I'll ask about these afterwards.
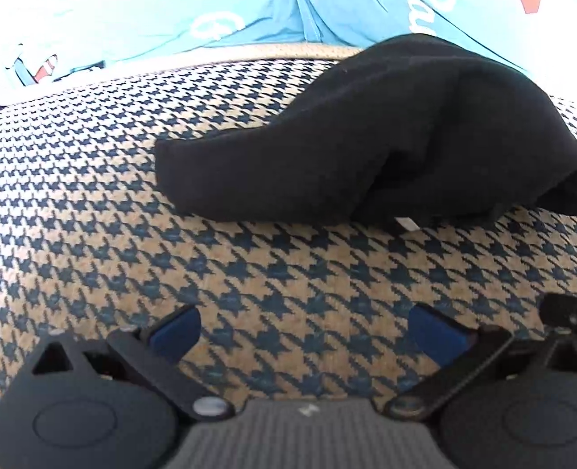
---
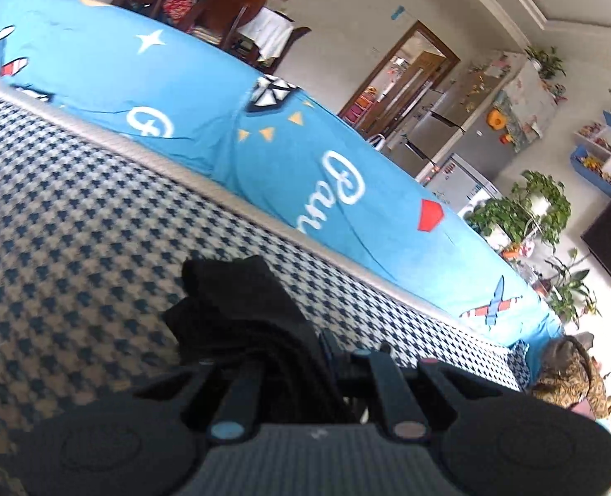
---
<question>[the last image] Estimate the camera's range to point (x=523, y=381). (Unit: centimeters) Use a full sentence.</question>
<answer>The distance from the camera to point (x=523, y=381) is 60.0 cm.</answer>
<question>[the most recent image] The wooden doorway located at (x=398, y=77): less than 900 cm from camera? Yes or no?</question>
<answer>yes</answer>
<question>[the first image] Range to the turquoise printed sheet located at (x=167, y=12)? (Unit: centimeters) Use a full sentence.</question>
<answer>The range from the camera to the turquoise printed sheet located at (x=167, y=12) is 37.5 cm.</answer>
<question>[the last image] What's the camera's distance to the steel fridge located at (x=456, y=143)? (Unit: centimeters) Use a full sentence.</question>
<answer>The camera is separated from the steel fridge located at (x=456, y=143) by 203.6 cm.</answer>
